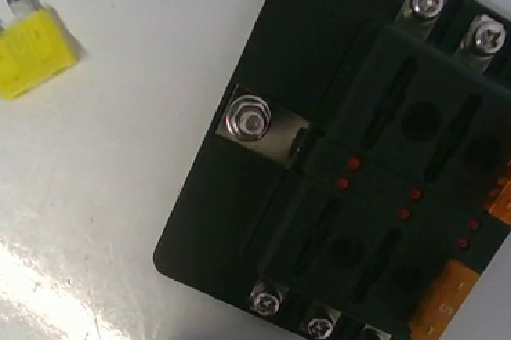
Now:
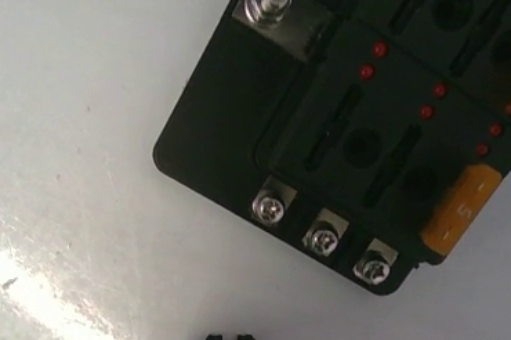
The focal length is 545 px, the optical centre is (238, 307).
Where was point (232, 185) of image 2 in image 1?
[228, 283]
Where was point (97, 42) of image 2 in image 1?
[94, 162]
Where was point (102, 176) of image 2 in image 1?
[109, 278]
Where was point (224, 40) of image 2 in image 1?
[210, 155]
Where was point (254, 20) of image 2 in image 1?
[236, 135]
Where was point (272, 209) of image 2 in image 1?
[268, 303]
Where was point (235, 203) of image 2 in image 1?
[233, 298]
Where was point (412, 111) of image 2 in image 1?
[390, 216]
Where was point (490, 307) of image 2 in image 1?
out of view
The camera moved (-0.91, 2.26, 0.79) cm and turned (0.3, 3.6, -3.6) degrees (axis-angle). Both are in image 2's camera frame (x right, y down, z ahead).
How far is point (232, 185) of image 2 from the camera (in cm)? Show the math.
Match in image 1: (228, 283)
Lens distortion: small
Corrected for the turn = (228, 283) rotated by (-0.3, -3.6, 3.6) degrees = (195, 284)
Shift in y = 284 − 185 = 99 px
Pixels from centre = 284 − 307 = -23 px
Depth = (focal length × move down − pixels from centre × move ahead) / shift = (545 × 2.26 − (-23) × 0.79) / 99 = (1231.7 − (-18.17)) / 99 = 1249.87 / 99 = 12.6 cm
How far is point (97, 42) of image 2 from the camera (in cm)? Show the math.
Match in image 1: (94, 162)
Lens distortion: small
Corrected for the turn = (94, 162) rotated by (-0.3, -3.6, 3.6) degrees = (67, 152)
Shift in y = 152 − 42 = 110 px
Pixels from centre = 152 − 307 = -155 px
Depth = (focal length × move down − pixels from centre × move ahead) / shift = (545 × 2.26 − (-155) × 0.79) / 110 = (1231.7 − (-122.45)) / 110 = 1354.15 / 110 = 12.3 cm
